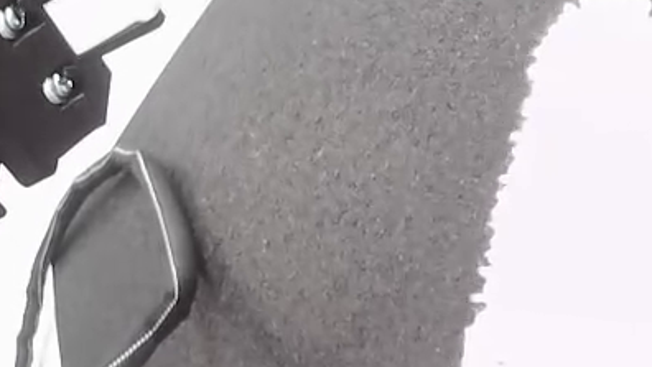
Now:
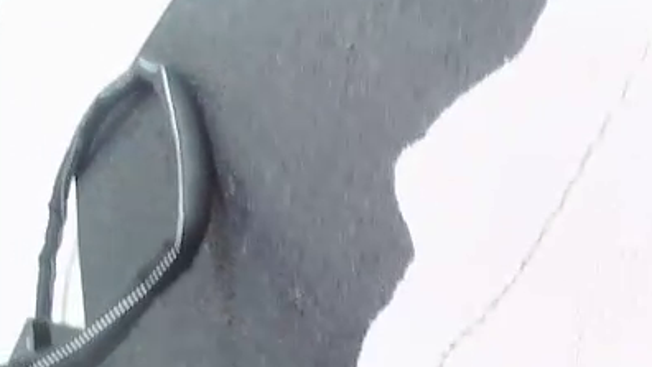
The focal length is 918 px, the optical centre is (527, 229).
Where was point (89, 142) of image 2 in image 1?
[66, 226]
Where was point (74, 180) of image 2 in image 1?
[51, 265]
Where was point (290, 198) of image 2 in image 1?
[263, 251]
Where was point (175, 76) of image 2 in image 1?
[151, 160]
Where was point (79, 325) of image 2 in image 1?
out of view
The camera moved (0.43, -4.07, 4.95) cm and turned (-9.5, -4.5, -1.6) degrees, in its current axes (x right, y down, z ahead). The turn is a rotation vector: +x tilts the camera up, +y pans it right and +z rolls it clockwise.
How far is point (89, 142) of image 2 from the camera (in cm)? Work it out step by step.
In image 1: (66, 226)
Lens distortion: too large to triangulate
Depth by eye ≈ 45.3 cm
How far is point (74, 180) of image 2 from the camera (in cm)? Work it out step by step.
In image 1: (51, 265)
Lens distortion: too large to triangulate
Depth by eye ≈ 46.9 cm
